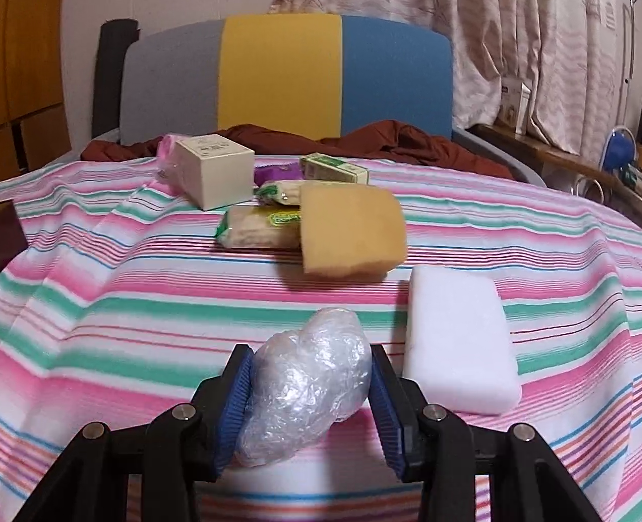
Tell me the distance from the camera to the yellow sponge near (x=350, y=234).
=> Around 18.1 cm.
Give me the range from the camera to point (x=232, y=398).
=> Around 8.4 cm.
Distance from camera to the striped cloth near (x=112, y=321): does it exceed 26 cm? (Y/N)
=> N.
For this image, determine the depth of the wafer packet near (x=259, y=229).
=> Around 21.3 cm.
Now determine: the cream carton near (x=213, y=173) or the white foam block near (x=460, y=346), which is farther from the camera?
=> The cream carton.
